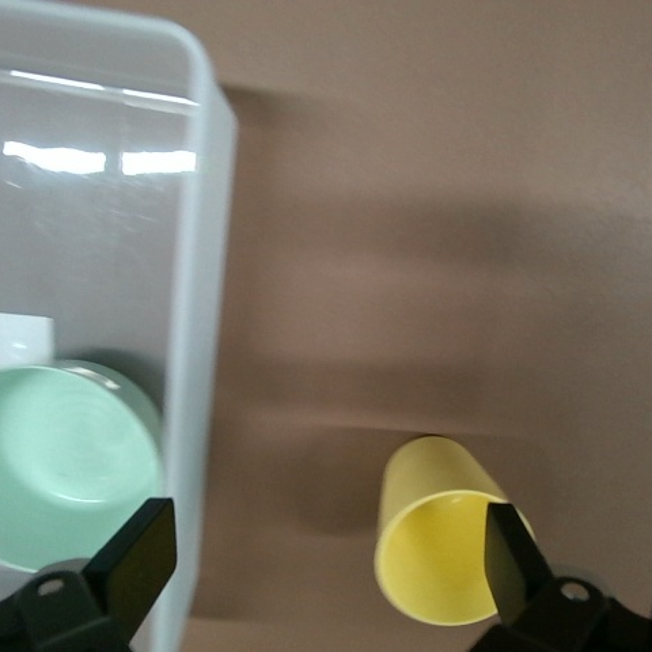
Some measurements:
To get my fingers lined up with the yellow cup at x=442, y=544, which way and how far do I move sideways in mm?
Answer: right: 56
Tool tip moves 75 mm along its heading. Still short of the yellow cup at x=442, y=544 afterwards?
Answer: Yes
